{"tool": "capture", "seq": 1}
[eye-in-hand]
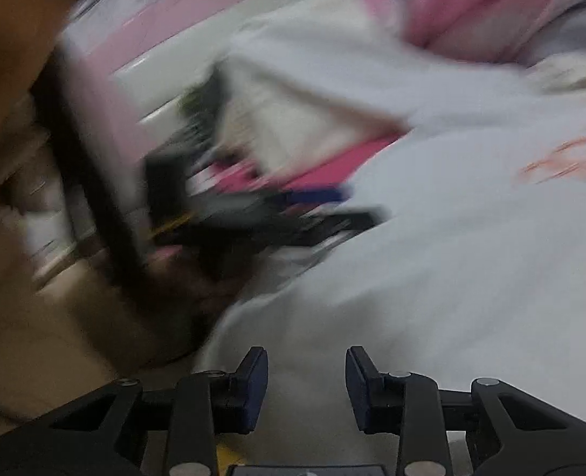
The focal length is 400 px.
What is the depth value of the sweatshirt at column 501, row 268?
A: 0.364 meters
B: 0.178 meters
B: 0.178 meters
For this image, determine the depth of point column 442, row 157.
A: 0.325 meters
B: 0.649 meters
A: 0.325 meters
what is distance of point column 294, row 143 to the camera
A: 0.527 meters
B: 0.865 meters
A: 0.527 meters
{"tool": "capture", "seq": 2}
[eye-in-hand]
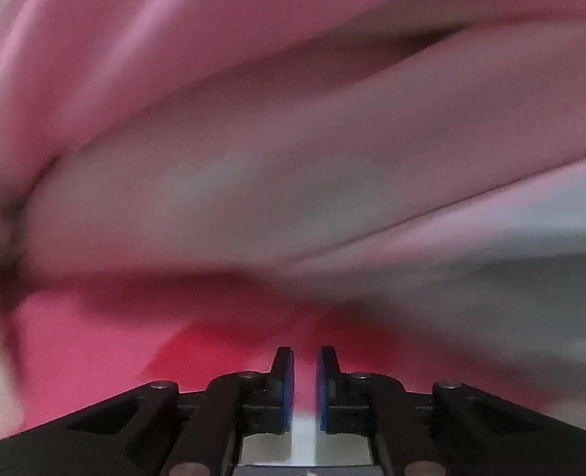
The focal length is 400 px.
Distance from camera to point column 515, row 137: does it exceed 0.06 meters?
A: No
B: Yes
B: Yes
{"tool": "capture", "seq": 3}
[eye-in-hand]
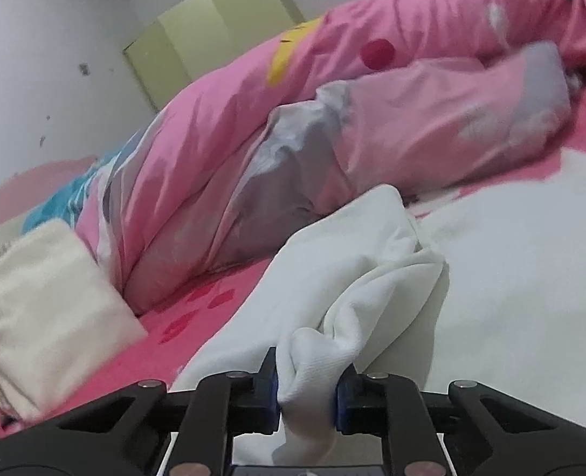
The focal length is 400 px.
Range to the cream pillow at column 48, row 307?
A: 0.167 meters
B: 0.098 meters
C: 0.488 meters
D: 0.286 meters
C: 0.488 meters
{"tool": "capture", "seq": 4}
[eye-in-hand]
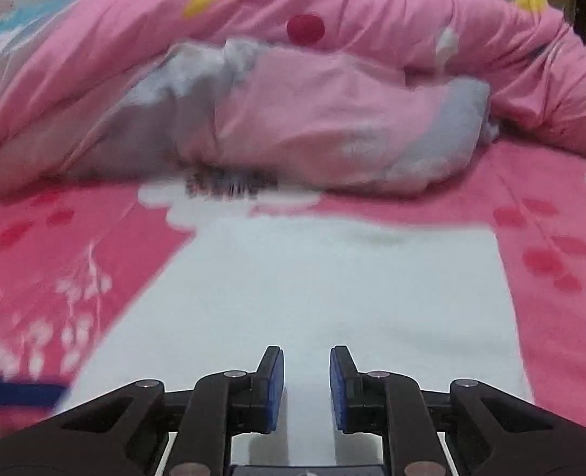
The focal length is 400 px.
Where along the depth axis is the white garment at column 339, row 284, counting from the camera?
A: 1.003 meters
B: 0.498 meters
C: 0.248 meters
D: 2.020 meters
C: 0.248 meters
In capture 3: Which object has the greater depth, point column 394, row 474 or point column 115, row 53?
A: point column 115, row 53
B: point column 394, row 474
A: point column 115, row 53
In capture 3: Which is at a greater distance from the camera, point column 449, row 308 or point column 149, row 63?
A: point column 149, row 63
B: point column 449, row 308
A: point column 149, row 63
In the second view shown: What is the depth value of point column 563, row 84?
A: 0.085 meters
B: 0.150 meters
A: 0.085 meters
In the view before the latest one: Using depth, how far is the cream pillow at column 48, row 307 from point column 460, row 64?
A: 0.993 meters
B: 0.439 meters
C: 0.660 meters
C: 0.660 meters
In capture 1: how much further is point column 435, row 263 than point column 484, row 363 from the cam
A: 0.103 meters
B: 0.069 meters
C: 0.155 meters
B: 0.069 meters
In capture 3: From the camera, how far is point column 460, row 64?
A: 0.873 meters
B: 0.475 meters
B: 0.475 meters
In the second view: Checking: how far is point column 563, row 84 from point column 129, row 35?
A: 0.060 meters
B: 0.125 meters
B: 0.125 meters
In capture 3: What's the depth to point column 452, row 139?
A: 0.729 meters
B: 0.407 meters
B: 0.407 meters
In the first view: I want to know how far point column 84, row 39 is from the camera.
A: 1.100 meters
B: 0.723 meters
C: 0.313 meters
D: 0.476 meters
A: 1.100 meters
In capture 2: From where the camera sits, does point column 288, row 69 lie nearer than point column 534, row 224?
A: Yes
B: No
B: No
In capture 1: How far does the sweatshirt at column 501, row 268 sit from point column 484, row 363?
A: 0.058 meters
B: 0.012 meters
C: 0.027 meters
A: 0.058 meters
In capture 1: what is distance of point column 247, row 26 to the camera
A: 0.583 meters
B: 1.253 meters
A: 0.583 meters
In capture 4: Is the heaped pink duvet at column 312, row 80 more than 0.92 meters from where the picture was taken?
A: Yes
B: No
B: No
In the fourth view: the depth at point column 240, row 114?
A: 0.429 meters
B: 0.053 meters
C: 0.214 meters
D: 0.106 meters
A: 0.429 meters
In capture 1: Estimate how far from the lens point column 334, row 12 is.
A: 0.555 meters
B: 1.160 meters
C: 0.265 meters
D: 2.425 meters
A: 0.555 meters
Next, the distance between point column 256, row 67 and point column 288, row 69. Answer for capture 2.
0.010 meters
